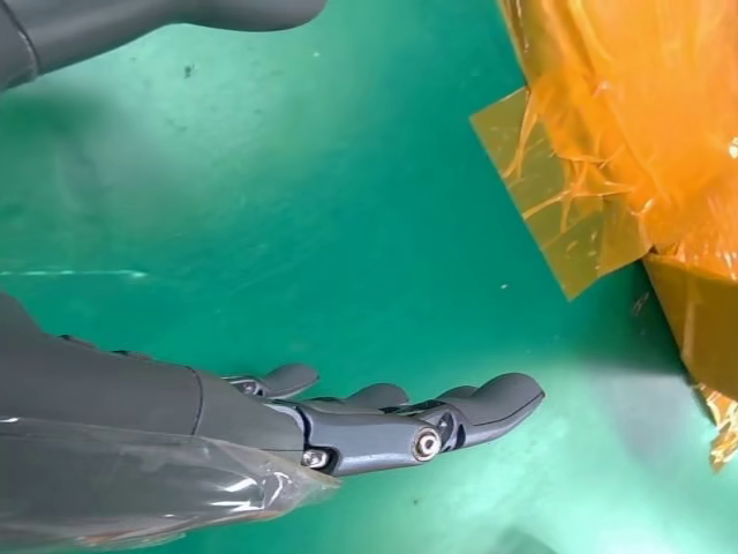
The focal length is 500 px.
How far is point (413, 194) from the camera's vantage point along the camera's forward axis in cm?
23.2

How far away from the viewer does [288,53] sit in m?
0.19

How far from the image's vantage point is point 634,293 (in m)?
0.33

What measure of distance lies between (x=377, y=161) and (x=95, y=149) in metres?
0.11

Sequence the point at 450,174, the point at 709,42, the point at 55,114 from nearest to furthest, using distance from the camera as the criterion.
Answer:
the point at 55,114 → the point at 450,174 → the point at 709,42

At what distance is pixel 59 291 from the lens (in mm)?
166

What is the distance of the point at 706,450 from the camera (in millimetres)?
411

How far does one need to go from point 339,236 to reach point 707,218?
12.46 inches

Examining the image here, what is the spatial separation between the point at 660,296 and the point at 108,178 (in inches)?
13.60

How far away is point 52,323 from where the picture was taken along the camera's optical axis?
166 mm

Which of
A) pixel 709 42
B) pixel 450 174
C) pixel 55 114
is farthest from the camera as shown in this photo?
pixel 709 42

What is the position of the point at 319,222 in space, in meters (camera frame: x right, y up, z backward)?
(-0.020, 0.023, -0.209)

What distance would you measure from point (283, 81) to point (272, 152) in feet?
0.09

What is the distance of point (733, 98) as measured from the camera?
372 mm

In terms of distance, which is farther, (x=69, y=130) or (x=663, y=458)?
(x=663, y=458)

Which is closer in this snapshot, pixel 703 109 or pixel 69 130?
pixel 69 130

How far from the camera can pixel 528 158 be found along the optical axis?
0.882 feet

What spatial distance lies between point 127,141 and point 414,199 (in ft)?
0.40

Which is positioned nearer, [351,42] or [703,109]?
[351,42]

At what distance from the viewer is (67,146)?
16.1 cm

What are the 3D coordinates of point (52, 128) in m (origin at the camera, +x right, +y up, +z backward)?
(-0.099, 0.047, -0.159)

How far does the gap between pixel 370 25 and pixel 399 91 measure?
0.03m

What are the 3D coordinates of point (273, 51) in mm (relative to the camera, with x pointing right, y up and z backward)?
(-36, 85, -189)
